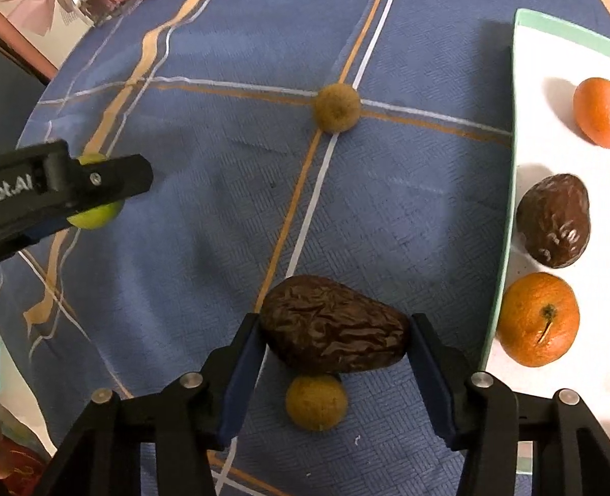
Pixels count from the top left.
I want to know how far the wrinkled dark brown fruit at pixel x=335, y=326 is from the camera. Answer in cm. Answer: 10.5 centimetres.
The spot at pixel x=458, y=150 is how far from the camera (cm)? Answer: 13.4 centimetres.
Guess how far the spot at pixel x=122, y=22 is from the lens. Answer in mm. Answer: 332 millimetres.
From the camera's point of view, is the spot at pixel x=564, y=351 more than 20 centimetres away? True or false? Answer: False.
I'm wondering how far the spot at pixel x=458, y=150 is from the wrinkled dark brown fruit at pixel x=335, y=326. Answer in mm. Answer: 102 millimetres.
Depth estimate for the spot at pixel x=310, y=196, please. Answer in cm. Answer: 15.2 centimetres.
